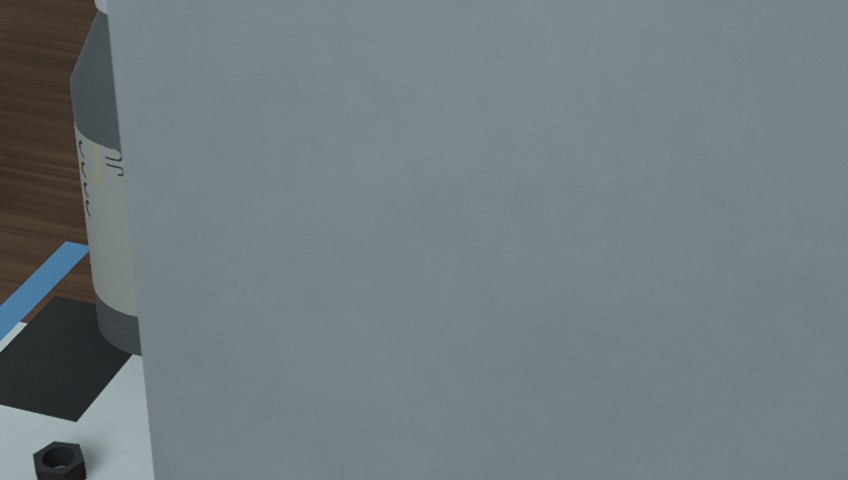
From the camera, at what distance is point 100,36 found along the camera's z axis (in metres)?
0.41

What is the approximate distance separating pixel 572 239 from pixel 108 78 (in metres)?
0.20

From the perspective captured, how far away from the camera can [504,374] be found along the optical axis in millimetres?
272

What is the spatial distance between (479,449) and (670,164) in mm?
76

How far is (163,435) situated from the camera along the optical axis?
316 millimetres

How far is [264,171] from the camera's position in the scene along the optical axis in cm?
27.0

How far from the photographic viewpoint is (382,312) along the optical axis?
276 mm

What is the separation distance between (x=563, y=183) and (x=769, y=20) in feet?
0.15

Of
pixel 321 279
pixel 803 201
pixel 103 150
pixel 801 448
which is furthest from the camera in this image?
pixel 103 150

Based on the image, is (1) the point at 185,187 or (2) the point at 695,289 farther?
(1) the point at 185,187

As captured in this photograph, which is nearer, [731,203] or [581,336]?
[731,203]

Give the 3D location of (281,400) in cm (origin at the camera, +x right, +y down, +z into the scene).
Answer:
(-2.9, 3.3, 29.7)

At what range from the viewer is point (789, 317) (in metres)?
0.24

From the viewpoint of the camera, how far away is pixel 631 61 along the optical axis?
0.23 m

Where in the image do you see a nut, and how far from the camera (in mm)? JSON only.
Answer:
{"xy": [60, 458], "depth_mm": 405}

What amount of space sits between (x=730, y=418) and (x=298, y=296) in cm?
8.5

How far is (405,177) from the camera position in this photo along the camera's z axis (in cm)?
25.9

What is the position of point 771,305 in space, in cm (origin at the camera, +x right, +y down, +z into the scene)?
(5.8, 1.1, 24.4)
